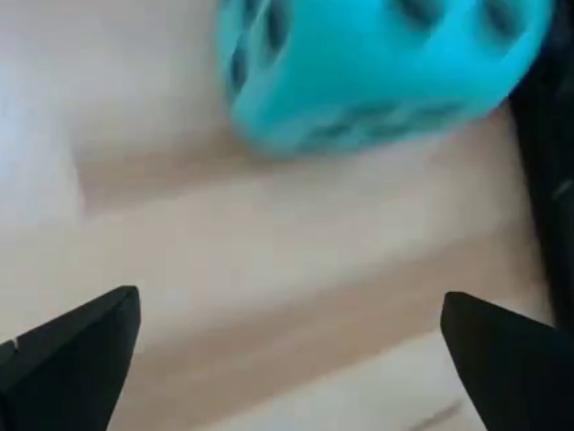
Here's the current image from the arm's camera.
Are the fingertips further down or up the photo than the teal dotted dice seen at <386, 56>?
Down.
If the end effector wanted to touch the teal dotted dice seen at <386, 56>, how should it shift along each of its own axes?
0.021 m right / 0.058 m up / 0.016 m forward.
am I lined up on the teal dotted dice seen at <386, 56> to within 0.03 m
No.
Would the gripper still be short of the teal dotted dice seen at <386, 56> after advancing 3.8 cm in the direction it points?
No.
